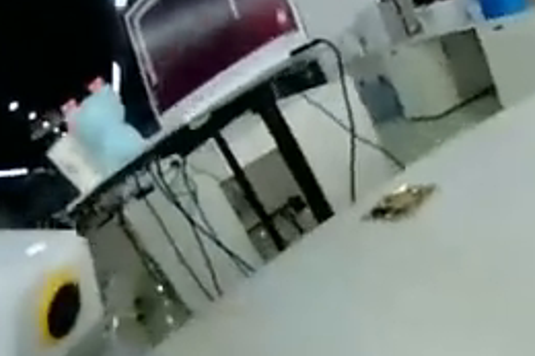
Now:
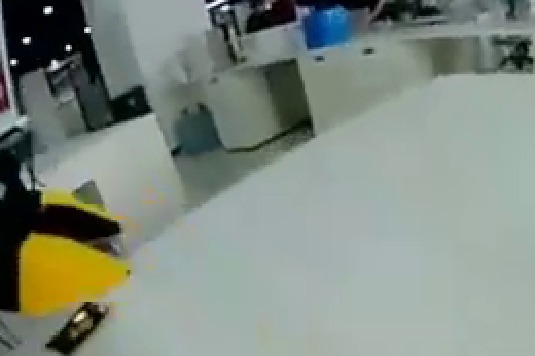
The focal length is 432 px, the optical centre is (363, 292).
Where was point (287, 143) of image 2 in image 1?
[471, 111]
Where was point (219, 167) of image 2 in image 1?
[408, 134]
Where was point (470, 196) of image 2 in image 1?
out of view
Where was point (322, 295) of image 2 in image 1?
out of view
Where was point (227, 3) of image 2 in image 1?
out of view
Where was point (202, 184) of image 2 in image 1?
[391, 150]
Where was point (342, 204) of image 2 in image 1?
out of view
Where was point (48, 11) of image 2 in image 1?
out of view
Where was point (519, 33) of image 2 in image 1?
out of view
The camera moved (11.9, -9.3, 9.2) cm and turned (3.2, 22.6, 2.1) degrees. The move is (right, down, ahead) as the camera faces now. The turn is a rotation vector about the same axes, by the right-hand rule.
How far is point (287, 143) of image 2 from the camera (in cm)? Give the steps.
Match in image 1: (471, 111)
Lens distortion: too large to triangulate
Estimated depth ≈ 332.4 cm
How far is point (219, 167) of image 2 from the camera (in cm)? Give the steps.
Match in image 1: (408, 134)
Lens distortion: too large to triangulate
Estimated depth ≈ 324.0 cm
